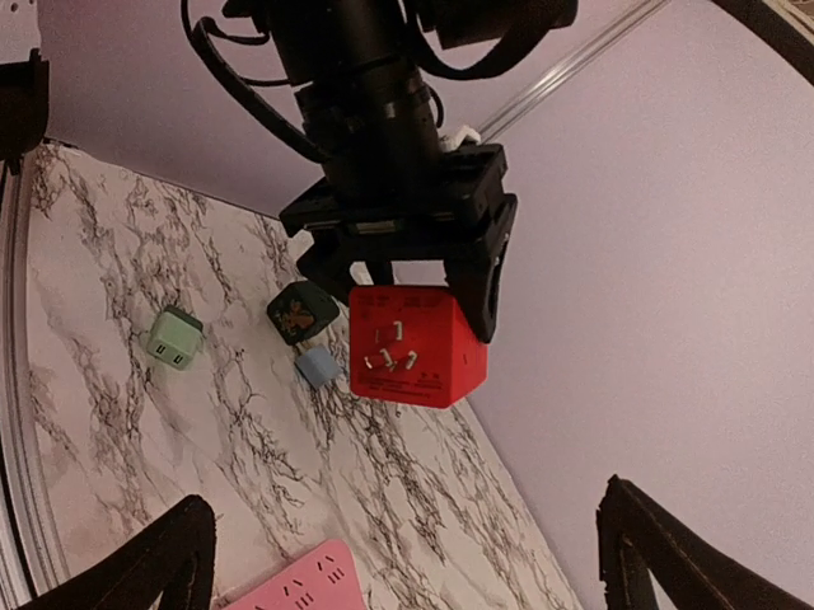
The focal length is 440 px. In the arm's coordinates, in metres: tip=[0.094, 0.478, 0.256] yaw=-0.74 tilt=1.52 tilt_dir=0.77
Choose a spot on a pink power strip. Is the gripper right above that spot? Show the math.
Pink power strip: pixel (321, 581)
Where the gripper would land: below the picture
Offset right in the picture ≈ 0.127 m
Offset up in the picture ≈ 0.085 m
Picture right, in the arm's axes = (cos(yaw), sin(yaw)) = (cos(-0.74), sin(-0.74)) = (0.738, -0.674)
Picture up, in the arm's axes = (-sin(yaw), cos(yaw)) = (0.674, 0.738)
Move = offset right × picture right + offset up × picture up = 0.127 × (0.738, -0.674) + 0.085 × (0.674, 0.738) = (0.151, -0.023) m
Target = tip + move = (0.094, 0.478) + (0.151, -0.023) = (0.245, 0.455) m
Distance to move = √(0.151² + (-0.023)²) = 0.153 m
Lined up (within 0.02 m)? 0.153 ≥ 0.02, so no
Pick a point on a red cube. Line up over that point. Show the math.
Red cube: pixel (416, 352)
Where the gripper would land: below the picture
Offset right in the picture ≈ 0.033 m
Offset up in the picture ≈ 0.115 m
Picture right, in the arm's axes = (cos(yaw), sin(yaw)) = (cos(-0.74), sin(-0.74)) = (0.738, -0.674)
Picture up, in the arm's axes = (-sin(yaw), cos(yaw)) = (0.674, 0.738)
Move = offset right × picture right + offset up × picture up = 0.033 × (0.738, -0.674) + 0.115 × (0.674, 0.738) = (0.102, 0.063) m
Target = tip + move = (0.094, 0.478) + (0.102, 0.063) = (0.196, 0.541) m
Distance to move = √(0.102² + 0.063²) = 0.120 m
Lined up before moving (within 0.02 m)? 0.120 ≥ 0.02, so no
